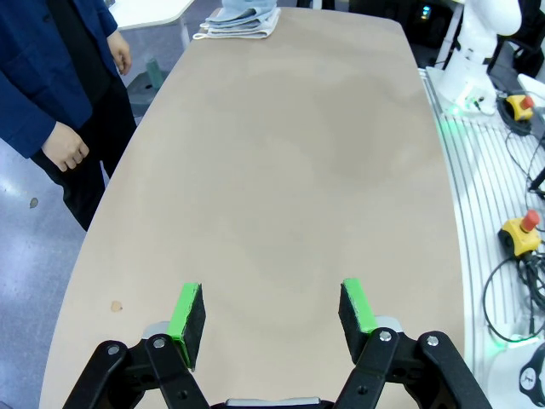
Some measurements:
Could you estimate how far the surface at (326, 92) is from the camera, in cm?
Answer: 60.1 cm.
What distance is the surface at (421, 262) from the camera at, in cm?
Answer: 41.1 cm.
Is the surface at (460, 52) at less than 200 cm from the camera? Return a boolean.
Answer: True
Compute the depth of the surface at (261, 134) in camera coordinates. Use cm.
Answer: 54.3 cm.
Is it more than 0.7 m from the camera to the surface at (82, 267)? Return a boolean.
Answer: False
